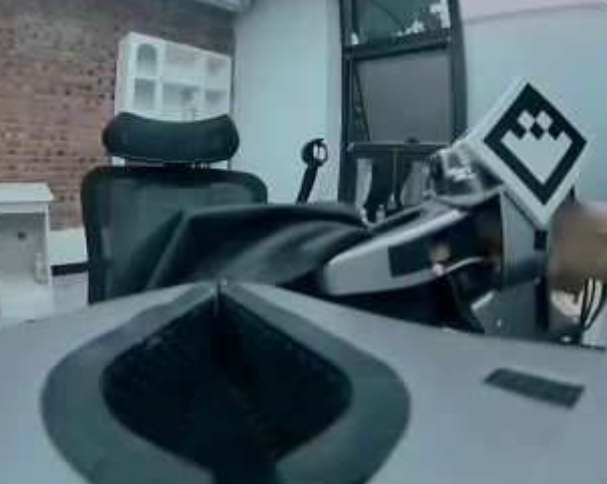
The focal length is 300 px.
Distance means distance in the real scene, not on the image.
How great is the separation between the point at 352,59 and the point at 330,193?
110.5cm

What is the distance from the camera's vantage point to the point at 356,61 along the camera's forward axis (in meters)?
2.21

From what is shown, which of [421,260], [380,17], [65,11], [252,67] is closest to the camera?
[421,260]

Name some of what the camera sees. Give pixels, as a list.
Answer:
- bag (252,229)

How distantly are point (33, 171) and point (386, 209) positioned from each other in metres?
2.70

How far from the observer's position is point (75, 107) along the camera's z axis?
1.59 metres

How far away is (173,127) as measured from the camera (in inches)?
27.12

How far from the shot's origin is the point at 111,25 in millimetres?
1552

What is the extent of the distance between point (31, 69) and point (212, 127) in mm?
1840

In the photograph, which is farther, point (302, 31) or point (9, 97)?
point (302, 31)

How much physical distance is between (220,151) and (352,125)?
1.95 metres

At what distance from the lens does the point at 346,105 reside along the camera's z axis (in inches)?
91.70

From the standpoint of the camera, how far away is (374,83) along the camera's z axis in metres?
2.23

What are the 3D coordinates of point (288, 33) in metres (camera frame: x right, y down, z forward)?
(-0.037, -1.696, 2.129)

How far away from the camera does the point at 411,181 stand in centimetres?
232.2

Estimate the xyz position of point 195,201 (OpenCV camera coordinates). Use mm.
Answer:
(-287, -100, 788)

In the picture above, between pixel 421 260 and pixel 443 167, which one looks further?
pixel 443 167

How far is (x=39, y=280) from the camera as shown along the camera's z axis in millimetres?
1550
